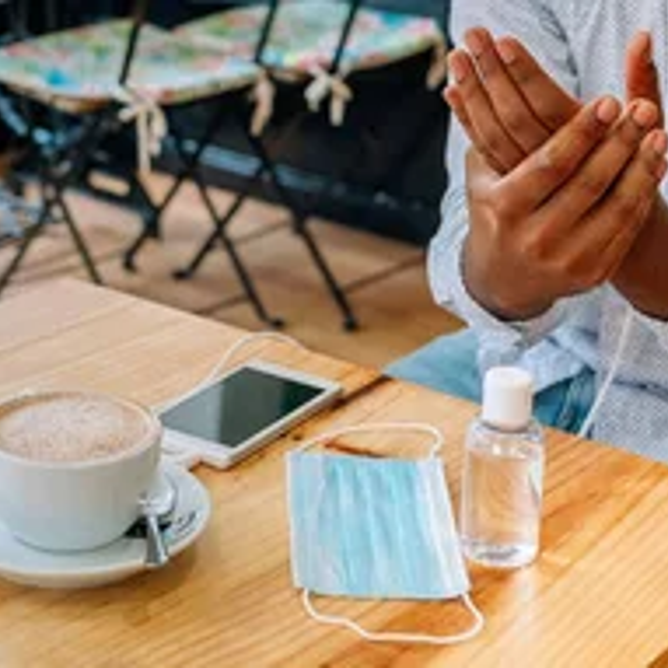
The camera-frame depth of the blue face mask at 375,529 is 1.95 m.
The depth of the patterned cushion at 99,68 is 4.11 m.
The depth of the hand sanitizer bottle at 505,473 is 1.93 m.
